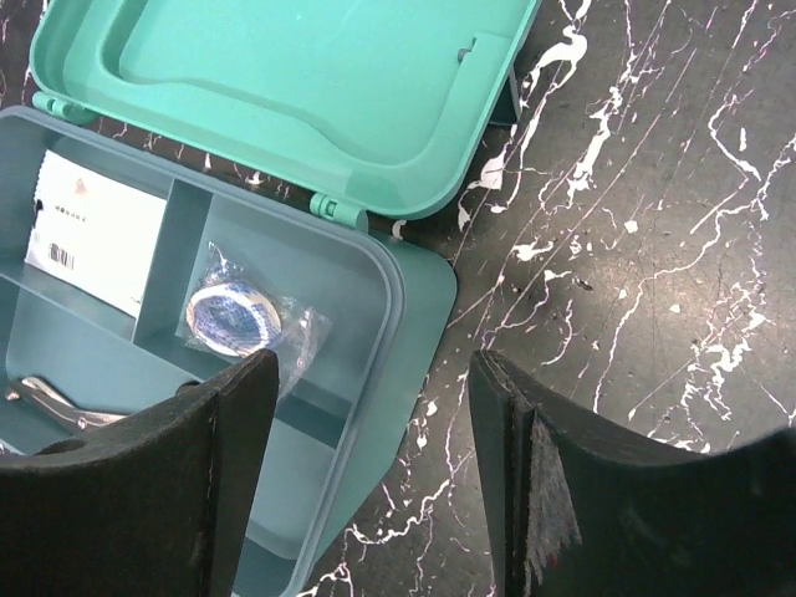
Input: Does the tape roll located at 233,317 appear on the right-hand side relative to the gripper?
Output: nope
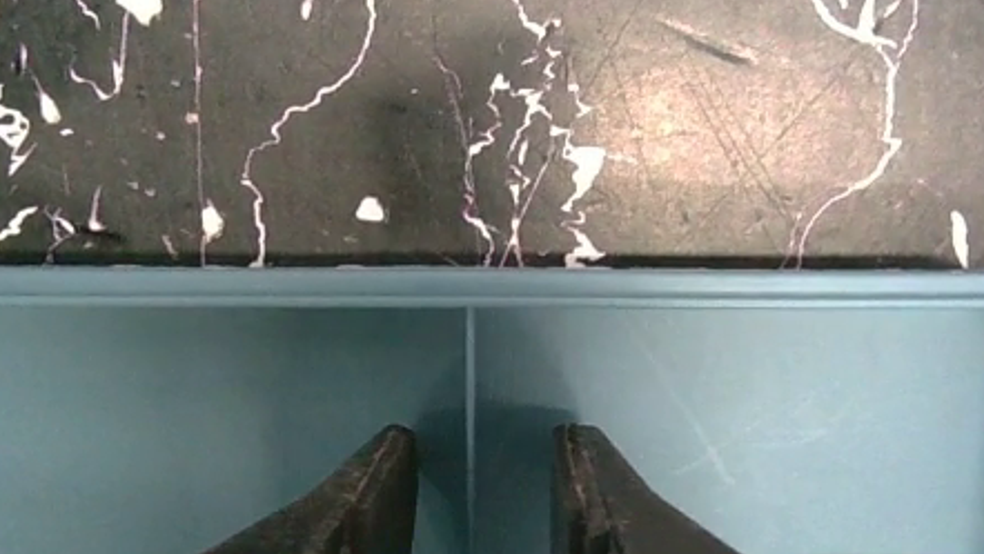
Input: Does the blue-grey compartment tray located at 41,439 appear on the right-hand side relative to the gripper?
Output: nope
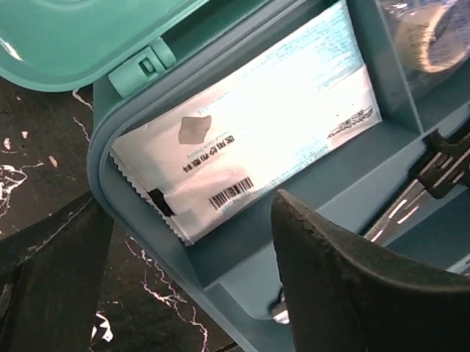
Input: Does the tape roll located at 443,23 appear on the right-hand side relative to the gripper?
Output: yep
